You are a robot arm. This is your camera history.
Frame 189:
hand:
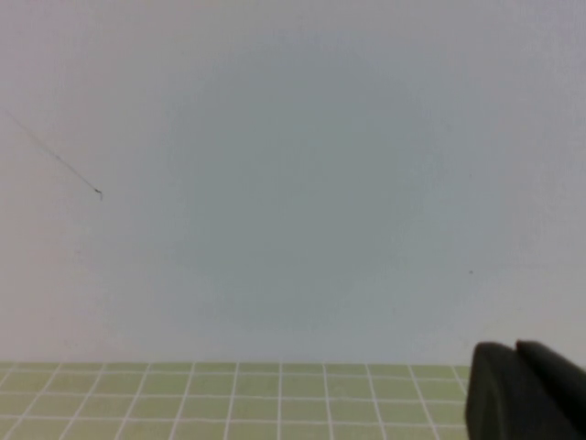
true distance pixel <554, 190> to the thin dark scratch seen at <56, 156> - 0.438 m.
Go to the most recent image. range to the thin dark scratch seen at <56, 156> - 0.477 m.
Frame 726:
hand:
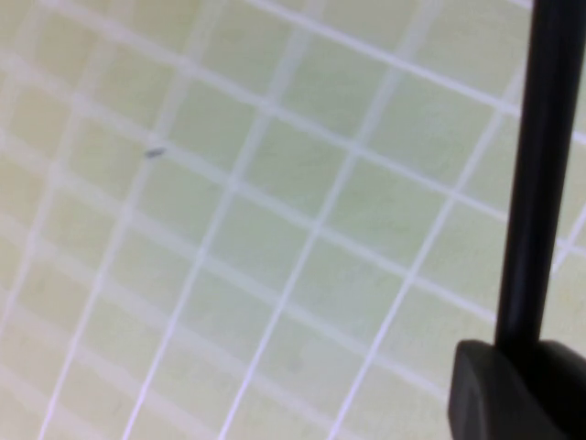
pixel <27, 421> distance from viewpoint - 0.313 m.
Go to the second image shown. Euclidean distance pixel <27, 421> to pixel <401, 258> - 0.229 m.
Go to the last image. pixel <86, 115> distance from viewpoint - 0.289 m.
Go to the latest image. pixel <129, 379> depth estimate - 0.294 m.
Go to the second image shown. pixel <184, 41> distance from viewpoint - 0.270 m.
